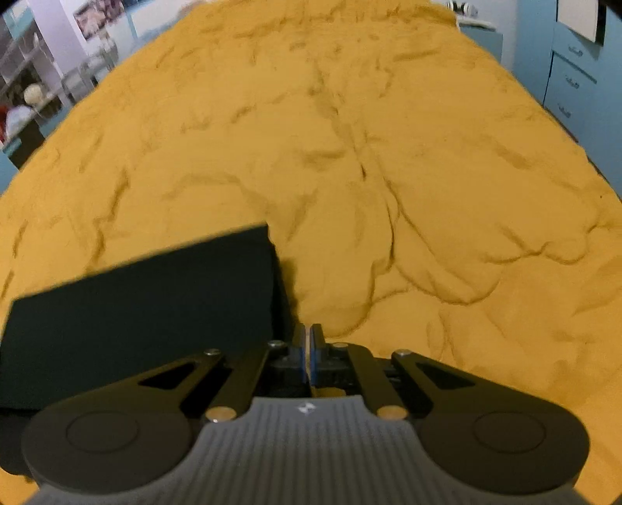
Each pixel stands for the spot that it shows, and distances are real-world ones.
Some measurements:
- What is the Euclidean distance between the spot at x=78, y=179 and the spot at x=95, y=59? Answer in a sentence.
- The segment joining the spot at x=78, y=179 and the spot at x=95, y=59 has a length of 59.4 in.
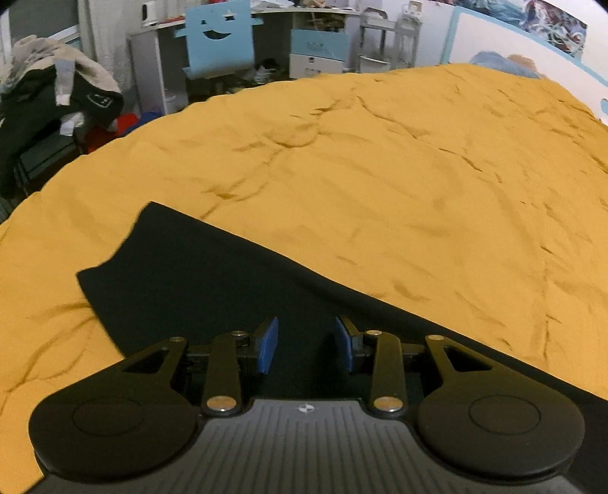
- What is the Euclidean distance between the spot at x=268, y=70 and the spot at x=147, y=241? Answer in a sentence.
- The segment joining the spot at x=268, y=70 and the spot at x=147, y=241 has a length of 88.0 in.
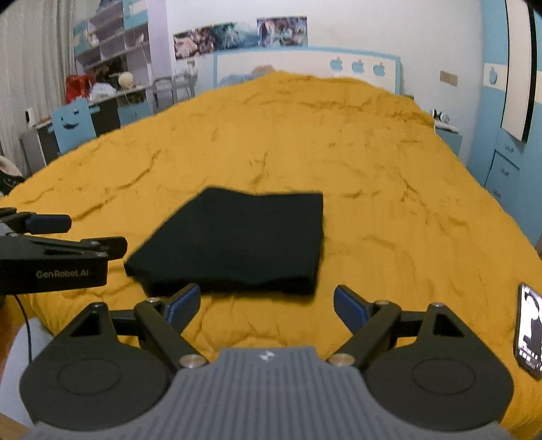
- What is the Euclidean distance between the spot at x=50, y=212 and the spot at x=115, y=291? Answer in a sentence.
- The segment joining the spot at x=50, y=212 and the spot at x=115, y=291 has a length of 16.7 in.
